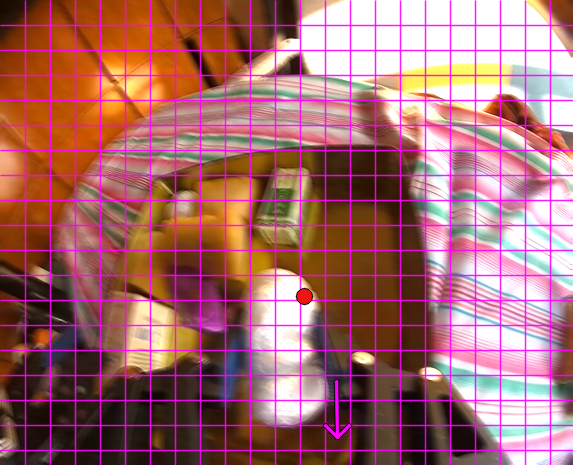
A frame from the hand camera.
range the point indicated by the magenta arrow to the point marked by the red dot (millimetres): 134
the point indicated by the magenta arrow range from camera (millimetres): 123
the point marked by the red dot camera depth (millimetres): 101
